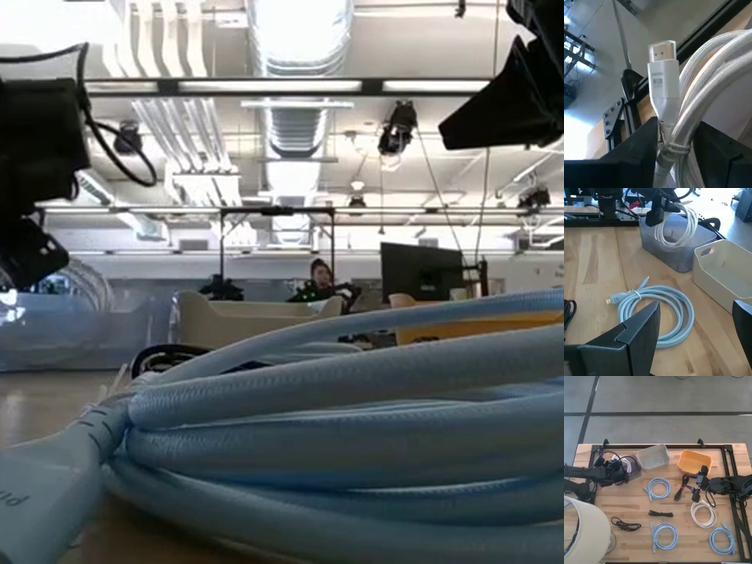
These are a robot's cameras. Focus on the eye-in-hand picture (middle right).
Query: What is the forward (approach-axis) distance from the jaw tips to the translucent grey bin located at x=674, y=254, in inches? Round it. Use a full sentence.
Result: The forward offset of the translucent grey bin located at x=674, y=254 from the gripper's fingertips along the tool axis is 13 inches.
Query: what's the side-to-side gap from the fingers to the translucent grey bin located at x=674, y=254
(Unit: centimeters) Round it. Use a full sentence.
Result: Taken left-right from the claw, the translucent grey bin located at x=674, y=254 is located 4 centimeters left.
